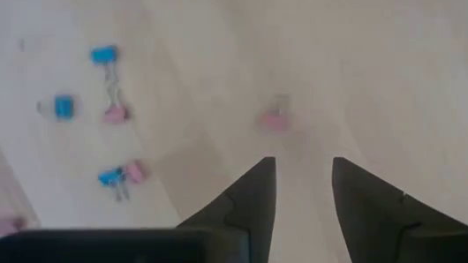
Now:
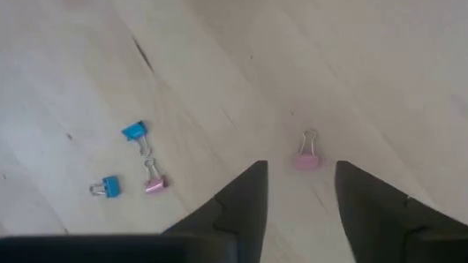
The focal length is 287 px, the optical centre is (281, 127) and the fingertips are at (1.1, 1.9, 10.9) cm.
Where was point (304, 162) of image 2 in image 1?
[272, 122]
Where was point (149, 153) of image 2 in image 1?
[115, 80]
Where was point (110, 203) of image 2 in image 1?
[59, 125]
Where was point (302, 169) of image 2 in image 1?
[269, 128]
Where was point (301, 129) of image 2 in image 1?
[275, 91]
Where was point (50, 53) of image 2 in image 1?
out of view
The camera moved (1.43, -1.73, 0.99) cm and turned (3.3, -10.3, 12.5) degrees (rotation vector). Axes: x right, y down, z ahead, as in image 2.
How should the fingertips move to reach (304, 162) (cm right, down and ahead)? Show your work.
In image 1: (272, 122)
Lens distortion: small
Corrected for the turn = (272, 122) rotated by (-3.3, 10.3, -12.5) degrees = (324, 135)
Disparity in y = 135 - 162 = -27 px
Pixels from centre = 135 - 127 = 8 px
Depth = (focal length * move down - pixels from centre * move ahead) / disparity = (287 * (-1.73) - 8 * 0.99) / (-27) = (-496.51 - 7.92) / (-27) = -504.43 / (-27) = 18.7 cm
Right of the camera = (x - centre x) * depth / focal length = (304 - 281) * 18.7 / 287 = 1.5 cm
Down from the camera = (y - centre y) * depth / focal length = (162 - 127) * 18.7 / 287 = 2.3 cm
From the fingertips = (right, down, depth) - fingertips = (1.5, 2.3, 18.7) - (1.1, 1.9, 10.9) = (0.4, 0.4, 7.8) cm
Is that point where the fingertips would close? no
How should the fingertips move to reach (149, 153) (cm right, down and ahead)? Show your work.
In image 1: (115, 80)
Lens distortion: small
Corrected for the turn = (115, 80) rotated by (-3.3, 10.3, -12.5) degrees = (174, 128)
Disparity in x = 174 - 149 = 25 px
Pixels from centre = 174 - 281 = -107 px
Depth = (focal length * move right - pixels from centre * move ahead) / disparity = (287 * 1.43 - (-107) * 0.99) / 25 = (410.41 - (-105.93)) / 25 = 516.34 / 25 = 20.7 cm
Right of the camera = (x - centre x) * depth / focal length = (149 - 281) * 20.7 / 287 = -9.5 cm
Down from the camera = (y - centre y) * depth / focal length = (153 - 127) * 20.7 / 287 = 1.9 cm
From the fingertips = (right, down, depth) - fingertips = (-9.5, 1.9, 20.7) - (1.1, 1.9, 10.9) = (-10.6, 0.0, 9.8) cm
Is that point where the fingertips would close? no
